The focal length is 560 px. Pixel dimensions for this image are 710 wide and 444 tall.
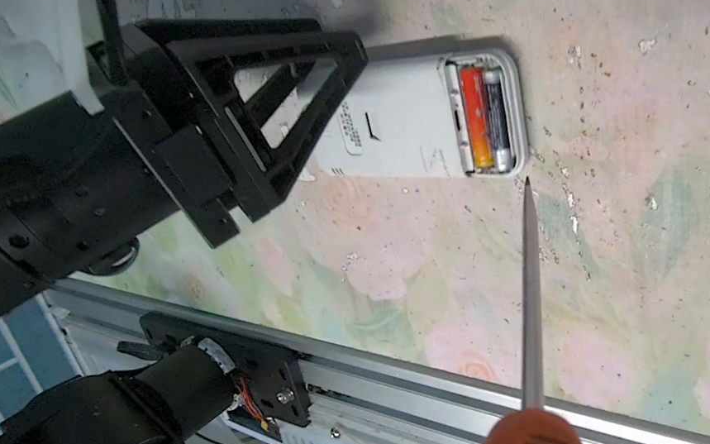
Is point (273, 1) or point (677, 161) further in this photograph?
point (273, 1)

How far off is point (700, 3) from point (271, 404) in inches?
17.11

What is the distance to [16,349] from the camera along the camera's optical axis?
0.749 m

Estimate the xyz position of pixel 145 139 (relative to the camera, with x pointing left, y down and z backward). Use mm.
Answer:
(69, -26, -236)

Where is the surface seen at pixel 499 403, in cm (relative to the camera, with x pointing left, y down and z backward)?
(-9.1, 10.8, -33.9)

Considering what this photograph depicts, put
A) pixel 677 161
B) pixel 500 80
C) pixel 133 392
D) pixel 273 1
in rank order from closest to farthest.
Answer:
pixel 677 161, pixel 500 80, pixel 273 1, pixel 133 392

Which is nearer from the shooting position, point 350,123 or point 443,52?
point 443,52

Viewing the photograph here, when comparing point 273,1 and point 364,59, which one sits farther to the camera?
point 273,1

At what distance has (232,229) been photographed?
0.257 metres

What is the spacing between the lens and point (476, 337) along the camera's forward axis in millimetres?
333

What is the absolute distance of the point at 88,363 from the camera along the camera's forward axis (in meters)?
0.759

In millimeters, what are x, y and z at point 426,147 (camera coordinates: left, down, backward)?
(-38, -34, -287)

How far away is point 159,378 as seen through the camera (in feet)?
1.632

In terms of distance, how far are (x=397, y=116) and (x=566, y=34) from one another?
0.094 meters

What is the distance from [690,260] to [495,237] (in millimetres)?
104

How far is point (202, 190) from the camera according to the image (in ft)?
0.816

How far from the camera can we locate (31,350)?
75.7 centimetres

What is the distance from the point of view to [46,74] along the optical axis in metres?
0.543

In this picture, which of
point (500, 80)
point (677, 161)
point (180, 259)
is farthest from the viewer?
point (180, 259)

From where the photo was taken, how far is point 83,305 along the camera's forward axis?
0.707 metres

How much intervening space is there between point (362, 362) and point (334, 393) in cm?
6.1

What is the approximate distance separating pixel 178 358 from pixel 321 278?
16.8 centimetres

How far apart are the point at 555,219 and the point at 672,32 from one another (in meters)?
0.098
